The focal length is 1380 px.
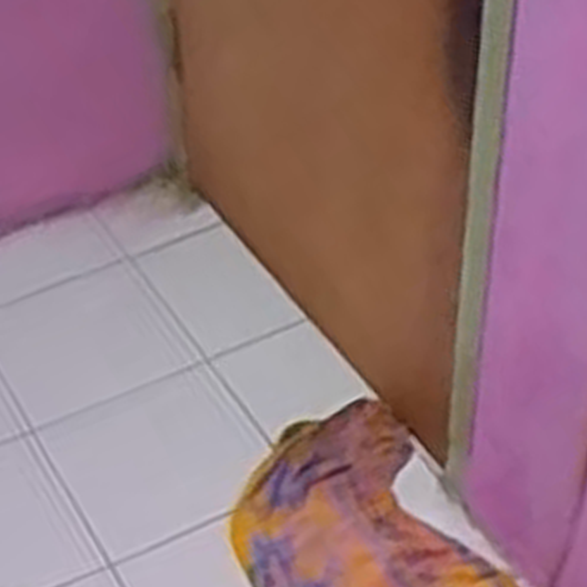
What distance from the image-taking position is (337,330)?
2.235 meters

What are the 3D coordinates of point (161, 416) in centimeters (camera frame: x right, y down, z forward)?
(-19.8, 18.5, 205.7)

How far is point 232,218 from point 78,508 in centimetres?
60.3

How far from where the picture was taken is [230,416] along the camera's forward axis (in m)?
2.055

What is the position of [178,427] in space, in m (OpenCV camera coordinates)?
(-0.171, 0.199, 2.038)

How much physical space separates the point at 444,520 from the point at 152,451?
445mm

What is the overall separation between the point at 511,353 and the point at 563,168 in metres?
0.274

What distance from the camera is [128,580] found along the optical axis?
180.9cm

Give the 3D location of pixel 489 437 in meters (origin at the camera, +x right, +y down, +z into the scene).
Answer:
(0.245, 0.181, 1.734)

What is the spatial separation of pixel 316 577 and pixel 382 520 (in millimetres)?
130

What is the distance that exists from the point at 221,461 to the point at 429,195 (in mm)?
480

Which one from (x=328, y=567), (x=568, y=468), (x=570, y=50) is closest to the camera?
(x=570, y=50)

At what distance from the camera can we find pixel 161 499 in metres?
1.933

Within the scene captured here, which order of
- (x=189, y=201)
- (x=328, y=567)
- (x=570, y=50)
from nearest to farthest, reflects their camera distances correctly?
1. (x=570, y=50)
2. (x=328, y=567)
3. (x=189, y=201)

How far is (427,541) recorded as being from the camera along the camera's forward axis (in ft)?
6.036

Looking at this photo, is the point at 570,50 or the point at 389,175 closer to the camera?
the point at 570,50

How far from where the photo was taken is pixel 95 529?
1.912 metres

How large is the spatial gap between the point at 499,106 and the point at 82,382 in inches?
34.19

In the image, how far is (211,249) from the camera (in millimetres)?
2318

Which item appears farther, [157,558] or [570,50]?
[157,558]

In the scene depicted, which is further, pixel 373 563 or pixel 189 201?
pixel 189 201

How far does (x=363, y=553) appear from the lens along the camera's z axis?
1.824 meters

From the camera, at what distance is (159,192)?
2.358 meters
